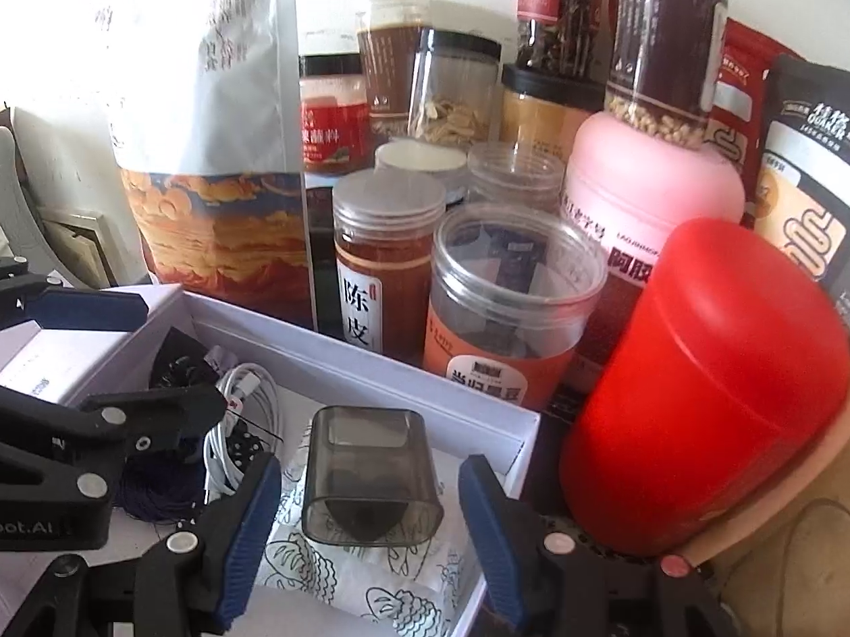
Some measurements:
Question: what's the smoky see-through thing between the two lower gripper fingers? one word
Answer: Container

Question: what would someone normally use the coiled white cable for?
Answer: Charging or connecting a device

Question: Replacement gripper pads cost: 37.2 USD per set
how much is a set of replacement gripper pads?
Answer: 37.2 USD

Question: How wide is the smoky plastic case located at (372, 480), for grasping purposes? Use a full sentence.
Answer: The span of the smoky plastic case located at (372, 480) from edge to edge is 4.4 cm.

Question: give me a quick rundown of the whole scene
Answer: A black gripper with blue finger pads is reaching over an open white box that holds a smoky translucent container, a coiled white cable and some printed paper. Behind the box are lots of food jars and bags, many with Chinese labels. A big red rounded container leans on the right side.

